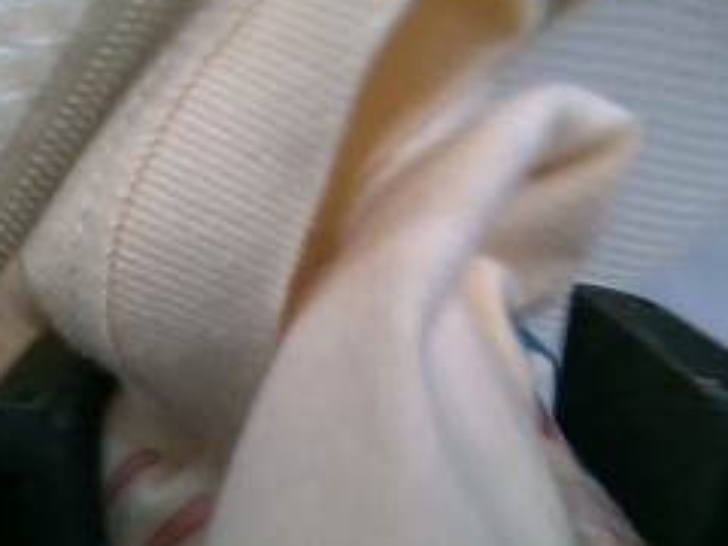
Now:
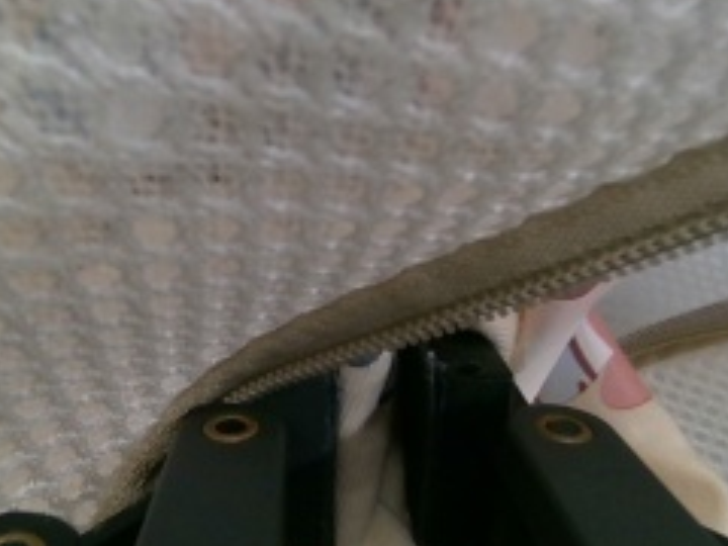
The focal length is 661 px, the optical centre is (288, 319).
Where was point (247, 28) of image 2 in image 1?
out of view
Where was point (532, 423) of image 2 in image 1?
on the gripper
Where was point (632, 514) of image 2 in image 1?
on the gripper
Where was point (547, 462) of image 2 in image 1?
on the gripper
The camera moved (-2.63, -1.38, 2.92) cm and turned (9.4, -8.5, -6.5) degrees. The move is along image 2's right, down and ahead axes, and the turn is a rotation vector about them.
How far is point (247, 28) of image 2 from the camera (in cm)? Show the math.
Same point in image 1: out of view, so can't triangulate
Estimated depth ≈ 5.6 cm
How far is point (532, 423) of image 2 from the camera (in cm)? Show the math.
Same point in image 1: it moves with the camera, so can't triangulate
Estimated depth ≈ 7.7 cm
